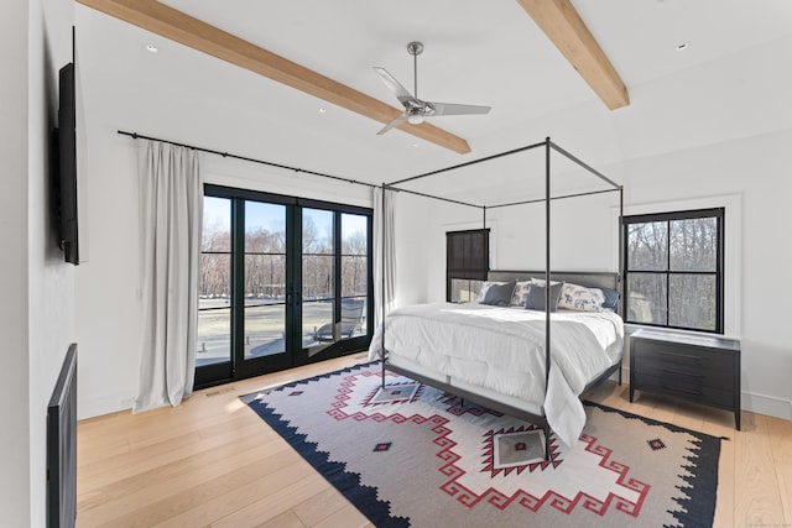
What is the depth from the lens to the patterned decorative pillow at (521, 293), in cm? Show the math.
Opposite edges: (524, 281), (516, 306)
Physical size across the view ~ 33.5 cm
Size in pixels = sqrt((524 - 516)**2 + (306 - 281)**2) = 26 px
Focal length ~ 350 px
Depth = focal length * physical size / size in pixels = 350 * 33.5 / 26 = 451.0 cm
